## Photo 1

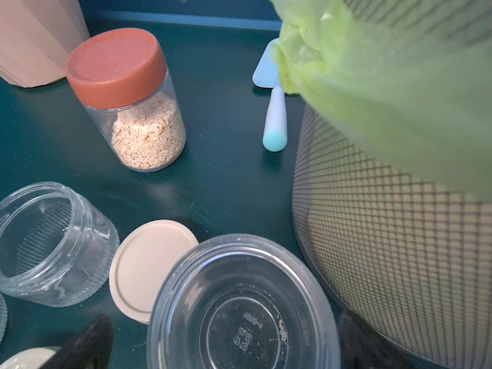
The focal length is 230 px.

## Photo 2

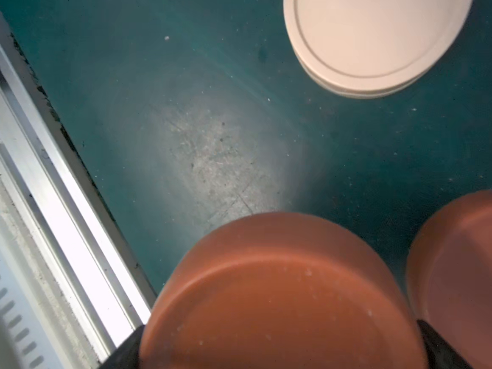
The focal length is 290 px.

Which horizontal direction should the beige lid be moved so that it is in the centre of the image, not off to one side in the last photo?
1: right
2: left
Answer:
2
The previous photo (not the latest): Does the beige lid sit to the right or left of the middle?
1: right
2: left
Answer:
2
